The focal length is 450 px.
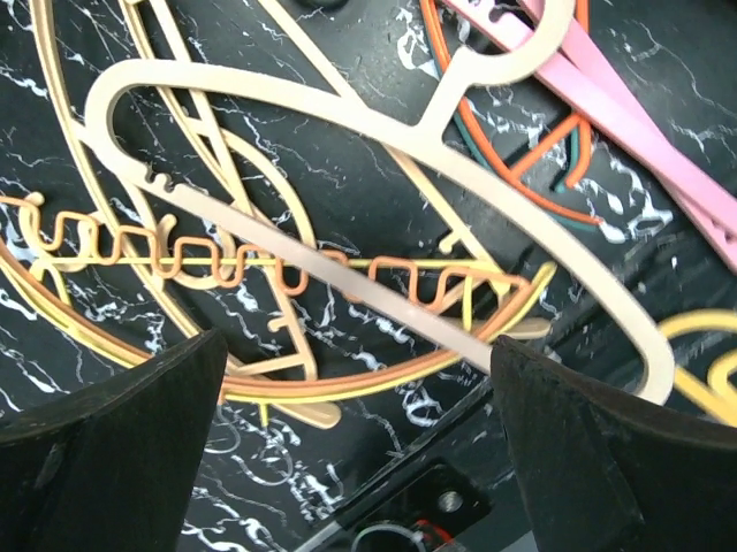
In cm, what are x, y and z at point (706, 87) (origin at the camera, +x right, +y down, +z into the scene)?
(21.5, -11.9, 27.8)

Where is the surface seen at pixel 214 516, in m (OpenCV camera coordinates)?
(-0.143, 0.235, 0.441)

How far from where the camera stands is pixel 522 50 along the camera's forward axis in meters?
0.25

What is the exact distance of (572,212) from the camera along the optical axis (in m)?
0.30

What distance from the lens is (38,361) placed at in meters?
0.41

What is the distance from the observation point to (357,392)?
33.7 cm

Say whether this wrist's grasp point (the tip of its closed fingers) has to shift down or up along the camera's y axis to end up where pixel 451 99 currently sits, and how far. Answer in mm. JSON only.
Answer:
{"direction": "up", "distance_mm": 122}

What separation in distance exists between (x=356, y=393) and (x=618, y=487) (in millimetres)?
274

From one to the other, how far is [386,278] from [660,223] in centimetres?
19.3

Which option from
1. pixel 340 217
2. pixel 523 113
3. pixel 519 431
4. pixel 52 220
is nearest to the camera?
pixel 519 431

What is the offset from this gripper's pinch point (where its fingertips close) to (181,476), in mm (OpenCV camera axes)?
(-44, 32, -35)

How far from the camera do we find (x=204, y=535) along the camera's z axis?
0.45 metres

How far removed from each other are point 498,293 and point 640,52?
0.17 m

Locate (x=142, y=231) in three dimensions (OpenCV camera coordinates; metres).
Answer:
(-0.156, -0.034, 0.322)

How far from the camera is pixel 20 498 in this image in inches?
2.43

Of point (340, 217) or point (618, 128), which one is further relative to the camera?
point (340, 217)

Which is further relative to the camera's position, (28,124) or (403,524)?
(403,524)

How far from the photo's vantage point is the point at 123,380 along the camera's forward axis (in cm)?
9.9

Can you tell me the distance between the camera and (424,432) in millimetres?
382

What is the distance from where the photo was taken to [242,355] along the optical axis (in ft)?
1.24

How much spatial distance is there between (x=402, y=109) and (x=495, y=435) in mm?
271

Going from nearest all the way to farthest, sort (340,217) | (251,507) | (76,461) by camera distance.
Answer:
(76,461)
(340,217)
(251,507)

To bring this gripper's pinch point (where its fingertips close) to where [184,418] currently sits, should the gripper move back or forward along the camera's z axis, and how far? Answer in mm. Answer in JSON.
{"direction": "back", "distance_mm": 33}

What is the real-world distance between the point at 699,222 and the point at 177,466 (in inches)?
13.05

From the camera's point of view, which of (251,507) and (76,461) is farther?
(251,507)

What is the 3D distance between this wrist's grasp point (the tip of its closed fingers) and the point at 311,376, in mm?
220

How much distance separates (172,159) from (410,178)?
0.17 metres
